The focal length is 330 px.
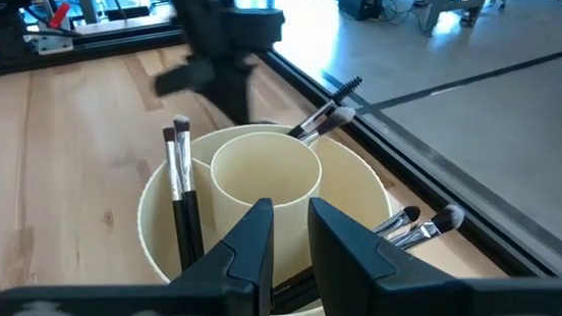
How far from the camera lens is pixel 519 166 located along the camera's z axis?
5.574 feet

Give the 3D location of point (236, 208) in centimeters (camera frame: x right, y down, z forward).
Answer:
(-2.4, 2.7, 17.9)

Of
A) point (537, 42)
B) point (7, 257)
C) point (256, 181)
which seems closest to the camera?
point (256, 181)

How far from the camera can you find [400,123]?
1.937 metres

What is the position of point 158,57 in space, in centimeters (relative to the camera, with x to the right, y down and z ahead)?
(-21.0, -17.2, 55.6)

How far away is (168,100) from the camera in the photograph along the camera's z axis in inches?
17.80

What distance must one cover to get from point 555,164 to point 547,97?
76.8cm

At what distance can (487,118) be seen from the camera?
2021 mm

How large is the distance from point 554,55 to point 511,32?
509 mm

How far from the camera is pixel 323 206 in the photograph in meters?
0.098

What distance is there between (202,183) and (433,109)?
2.131 m

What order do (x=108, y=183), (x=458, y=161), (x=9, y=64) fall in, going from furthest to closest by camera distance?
(x=458, y=161) > (x=9, y=64) > (x=108, y=183)

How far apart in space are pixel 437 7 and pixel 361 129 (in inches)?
122.24

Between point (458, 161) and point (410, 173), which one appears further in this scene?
point (458, 161)

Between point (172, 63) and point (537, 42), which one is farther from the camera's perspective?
point (537, 42)

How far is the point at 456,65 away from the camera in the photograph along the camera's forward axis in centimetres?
256.1

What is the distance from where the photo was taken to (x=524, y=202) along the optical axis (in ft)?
4.959

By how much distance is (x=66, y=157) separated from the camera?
0.355 metres

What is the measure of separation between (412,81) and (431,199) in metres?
2.242

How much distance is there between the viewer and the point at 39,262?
258 millimetres

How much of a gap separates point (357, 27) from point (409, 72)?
3.047 ft

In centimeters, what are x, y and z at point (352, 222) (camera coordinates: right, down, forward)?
(1.8, 1.7, 8.6)

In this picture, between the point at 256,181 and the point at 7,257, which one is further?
the point at 7,257
